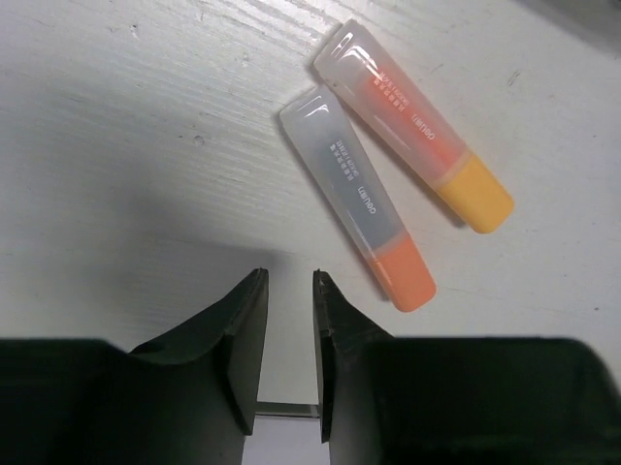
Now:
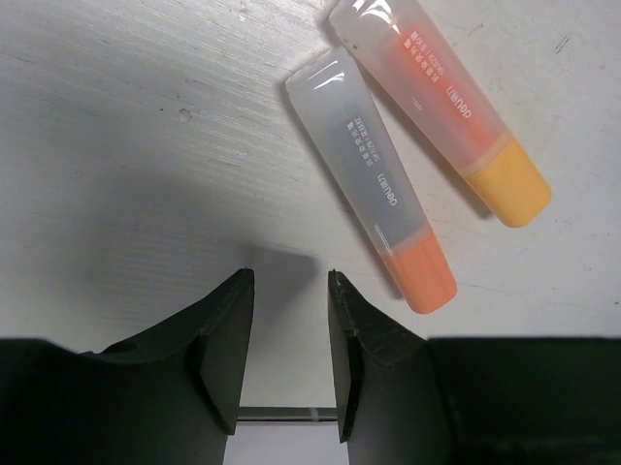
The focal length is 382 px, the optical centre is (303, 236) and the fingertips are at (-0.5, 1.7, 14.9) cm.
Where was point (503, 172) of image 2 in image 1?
[467, 185]
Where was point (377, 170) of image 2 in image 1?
[357, 183]
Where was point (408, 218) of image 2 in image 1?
[386, 225]
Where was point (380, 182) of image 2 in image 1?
[360, 194]
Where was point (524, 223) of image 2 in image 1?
[491, 229]
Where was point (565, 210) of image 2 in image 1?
[533, 220]
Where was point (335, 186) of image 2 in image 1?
[323, 198]
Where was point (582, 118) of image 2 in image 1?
[539, 139]
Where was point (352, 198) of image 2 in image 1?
[338, 208]
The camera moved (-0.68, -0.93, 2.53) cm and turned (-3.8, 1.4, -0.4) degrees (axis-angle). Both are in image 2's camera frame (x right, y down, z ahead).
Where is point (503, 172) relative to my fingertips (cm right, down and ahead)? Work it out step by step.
Same point in image 1: (467, 185)
Lens distortion: small
Without the rotation = (467, 185) rotated by (3.8, -1.4, 0.4) degrees = (458, 161)
Disparity in x = 458 - 503 = -45 px
Pixels from centre = 458 - 303 = 155 px
Depth = (focal length * move right - pixels from centre * move ahead) / disparity = (382 * (-0.68) - 155 * 2.53) / (-45) = (-259.76 - 392.15) / (-45) = -651.91 / (-45) = 14.5 cm
Right of the camera = (x - centre x) * depth / focal length = (503 - 303) * 14.5 / 382 = 7.6 cm
Down from the camera = (y - centre y) * depth / focal length = (172 - 236) * 14.5 / 382 = -2.4 cm
From the fingertips = (right, down, depth) - fingertips = (7.6, -2.4, 14.5) - (-0.5, 1.7, 14.9) = (8.1, -4.1, -0.4) cm
If I closed now, would that point be between the fingertips? no
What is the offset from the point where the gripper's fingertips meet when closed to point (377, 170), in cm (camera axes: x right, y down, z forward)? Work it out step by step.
Same point in image 1: (357, 183)
Lens distortion: small
Without the rotation = (357, 183) rotated by (3.8, -1.4, 0.4) degrees = (349, 157)
Disparity in x = 349 - 377 = -28 px
Pixels from centre = 349 - 303 = 46 px
Depth = (focal length * move right - pixels from centre * move ahead) / disparity = (382 * (-0.68) - 46 * 2.53) / (-28) = (-259.76 - 116.38) / (-28) = -376.14 / (-28) = 13.4 cm
Right of the camera = (x - centre x) * depth / focal length = (377 - 303) * 13.4 / 382 = 2.6 cm
Down from the camera = (y - centre y) * depth / focal length = (170 - 236) * 13.4 / 382 = -2.3 cm
From the fingertips = (right, down, depth) - fingertips = (2.6, -2.3, 13.4) - (-0.5, 1.7, 14.9) = (3.1, -4.0, -1.5) cm
If I closed now, would that point be between the fingertips? no
